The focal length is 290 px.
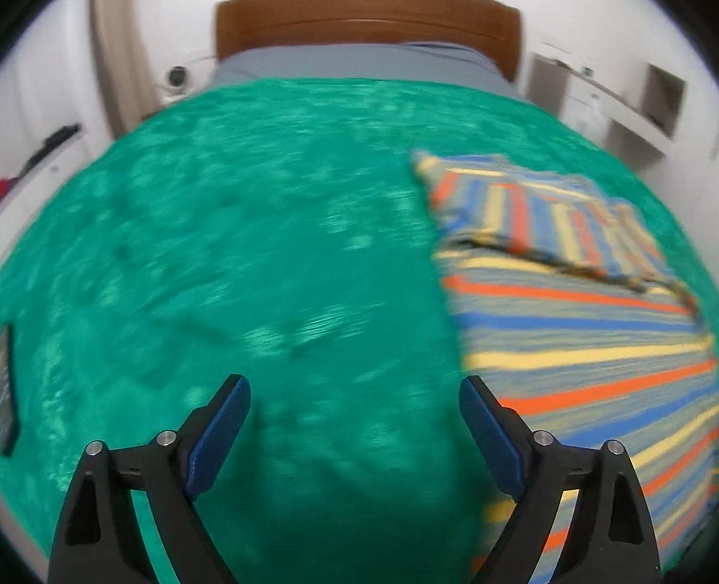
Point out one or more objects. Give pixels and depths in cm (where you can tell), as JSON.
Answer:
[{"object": "dark phone", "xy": [3, 391]}, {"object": "sweater", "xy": [589, 335], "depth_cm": 15.9}]

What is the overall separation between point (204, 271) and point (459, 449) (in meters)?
0.215

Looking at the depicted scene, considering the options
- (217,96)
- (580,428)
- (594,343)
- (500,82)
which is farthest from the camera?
(500,82)

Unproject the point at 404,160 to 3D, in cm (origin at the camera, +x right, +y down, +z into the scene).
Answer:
(5.6, -16.2, 32.2)

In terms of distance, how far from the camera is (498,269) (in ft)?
0.656

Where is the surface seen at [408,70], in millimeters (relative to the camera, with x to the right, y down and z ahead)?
(215, -949, 936)

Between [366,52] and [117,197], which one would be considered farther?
[366,52]

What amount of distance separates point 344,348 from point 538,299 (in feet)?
0.473

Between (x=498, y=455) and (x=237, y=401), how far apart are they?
0.318ft

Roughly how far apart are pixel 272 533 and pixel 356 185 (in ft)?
0.954

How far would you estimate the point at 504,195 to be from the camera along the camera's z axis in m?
0.276

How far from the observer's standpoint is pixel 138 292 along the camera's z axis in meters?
0.187

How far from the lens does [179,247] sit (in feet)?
0.730

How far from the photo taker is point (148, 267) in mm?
206

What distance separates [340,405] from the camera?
0.140m

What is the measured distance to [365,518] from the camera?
10.1 centimetres

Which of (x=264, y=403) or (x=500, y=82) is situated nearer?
(x=264, y=403)

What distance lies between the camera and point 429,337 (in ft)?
0.542
